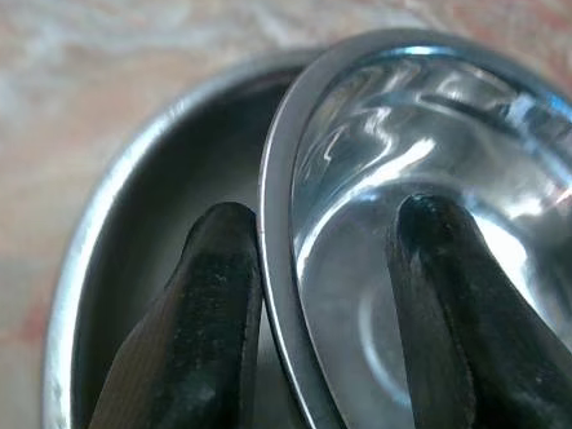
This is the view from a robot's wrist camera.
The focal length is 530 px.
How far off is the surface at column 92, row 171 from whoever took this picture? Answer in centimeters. 15 cm.
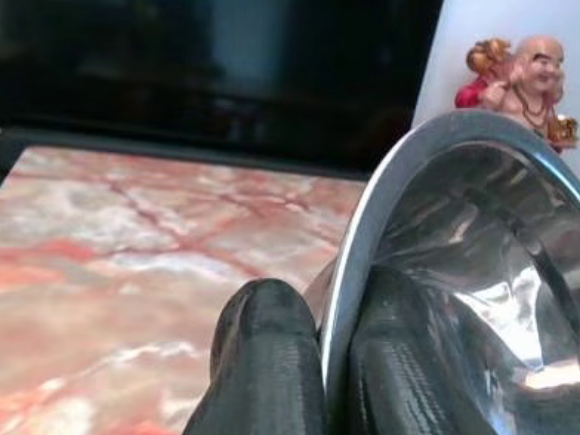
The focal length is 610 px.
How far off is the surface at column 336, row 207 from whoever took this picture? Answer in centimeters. 83 cm.
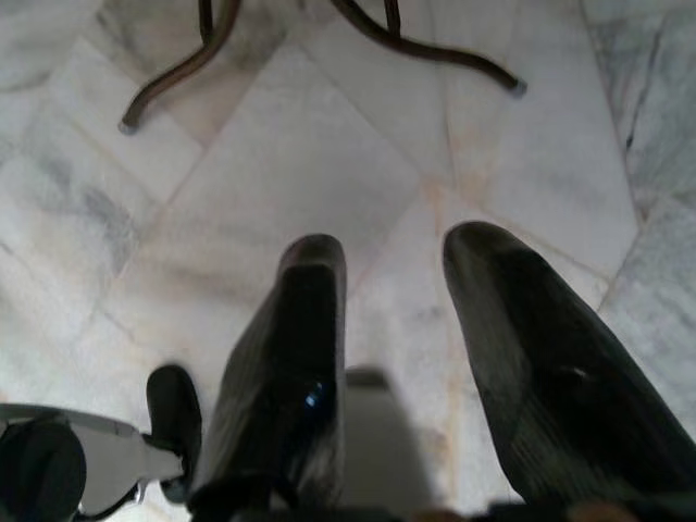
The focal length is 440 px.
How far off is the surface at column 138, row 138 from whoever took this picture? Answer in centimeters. 71 cm.
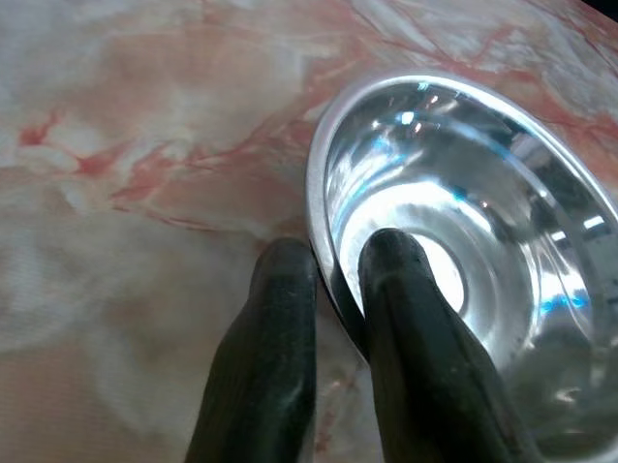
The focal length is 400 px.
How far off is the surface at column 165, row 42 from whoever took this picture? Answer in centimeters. 19 cm.
